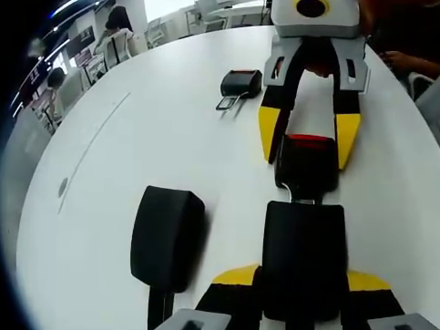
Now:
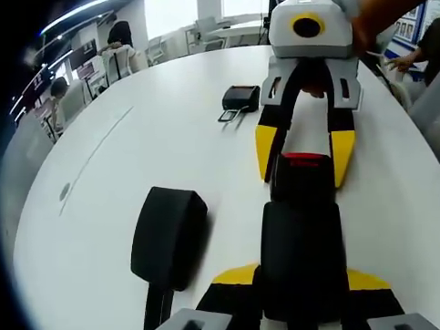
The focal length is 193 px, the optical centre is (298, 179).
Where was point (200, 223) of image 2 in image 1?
[199, 222]
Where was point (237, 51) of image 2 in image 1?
[238, 32]
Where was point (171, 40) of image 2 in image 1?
[171, 22]
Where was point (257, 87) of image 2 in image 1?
[257, 72]
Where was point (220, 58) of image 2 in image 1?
[221, 39]
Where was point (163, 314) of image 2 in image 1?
[165, 316]
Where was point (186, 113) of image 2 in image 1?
[183, 99]
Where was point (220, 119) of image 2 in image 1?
[218, 107]
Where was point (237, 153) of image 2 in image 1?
[236, 143]
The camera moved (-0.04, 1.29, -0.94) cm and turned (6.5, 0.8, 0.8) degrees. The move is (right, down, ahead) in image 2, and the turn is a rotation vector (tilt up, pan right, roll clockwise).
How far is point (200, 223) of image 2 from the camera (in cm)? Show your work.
In image 1: (199, 222)
Lens distortion: too large to triangulate
Depth by eye ≈ 13.4 cm
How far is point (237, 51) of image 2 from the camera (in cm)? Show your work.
In image 1: (238, 32)
Lens distortion: too large to triangulate
Depth by eye ≈ 52.3 cm
